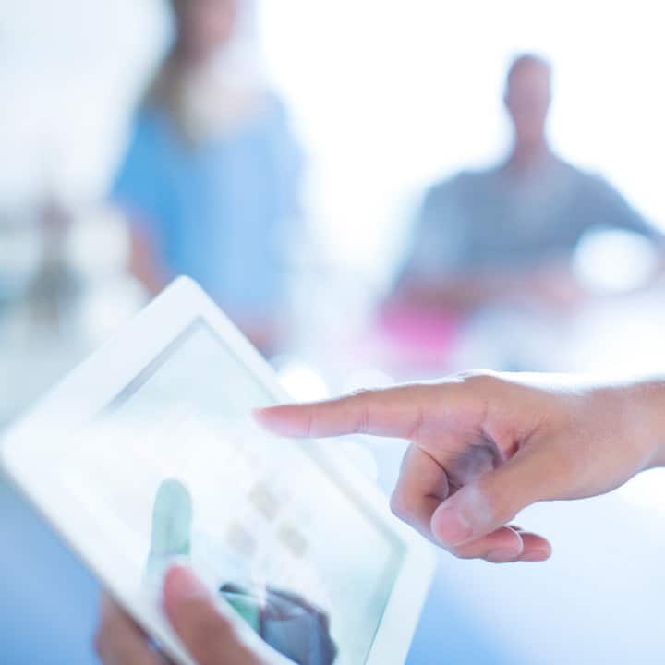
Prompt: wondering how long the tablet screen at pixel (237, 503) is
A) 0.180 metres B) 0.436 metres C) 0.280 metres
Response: A) 0.180 metres

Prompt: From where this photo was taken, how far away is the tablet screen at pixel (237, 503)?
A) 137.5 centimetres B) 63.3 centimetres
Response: B) 63.3 centimetres

